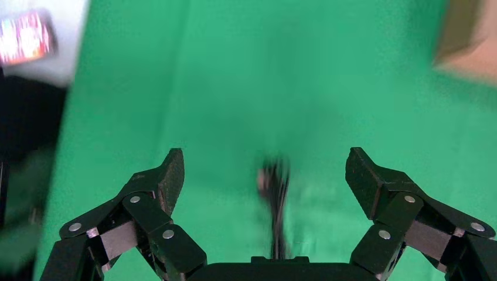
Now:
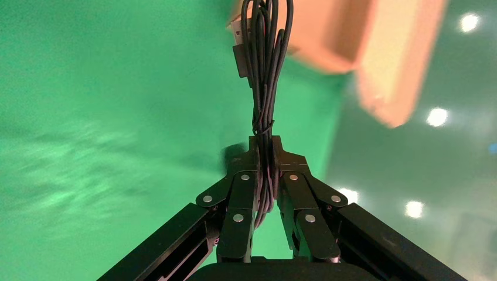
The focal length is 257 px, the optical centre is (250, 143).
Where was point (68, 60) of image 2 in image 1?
[268, 118]
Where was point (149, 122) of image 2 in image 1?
[338, 173]
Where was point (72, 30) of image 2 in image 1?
[272, 90]
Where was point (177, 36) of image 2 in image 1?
[363, 81]
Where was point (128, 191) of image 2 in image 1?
[319, 246]
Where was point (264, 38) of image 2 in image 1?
moved
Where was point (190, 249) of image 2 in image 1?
on the gripper
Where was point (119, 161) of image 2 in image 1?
[311, 215]
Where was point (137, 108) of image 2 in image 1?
[327, 159]
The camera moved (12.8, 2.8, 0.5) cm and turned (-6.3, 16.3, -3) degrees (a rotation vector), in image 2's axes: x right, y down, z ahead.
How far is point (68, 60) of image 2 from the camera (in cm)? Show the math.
In image 1: (268, 118)
Lens distortion: small
With the camera's turn undone = (268, 118) rotated by (6.3, -16.3, 3) degrees = (196, 87)
Parallax in x = 196 − 68 = 128 px
Pixels from centre = 196 − 250 = -54 px
Depth = (focal length × move right − pixels from centre × move ahead) / parallax = (257 × 12.8 − (-54) × 0.5) / 128 = (3289.6 − (-27)) / 128 = 3316.6 / 128 = 25.9 cm
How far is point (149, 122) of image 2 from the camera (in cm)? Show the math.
In image 1: (338, 173)
Lens distortion: small
With the camera's turn undone = (338, 173) rotated by (6.3, -16.3, 3) degrees = (260, 146)
Parallax in x = 260 − 149 = 111 px
Pixels from centre = 260 − 250 = 10 px
Depth = (focal length × move right − pixels from centre × move ahead) / parallax = (257 × 12.8 − 10 × 0.5) / 111 = (3289.6 − 5) / 111 = 3284.6 / 111 = 29.6 cm
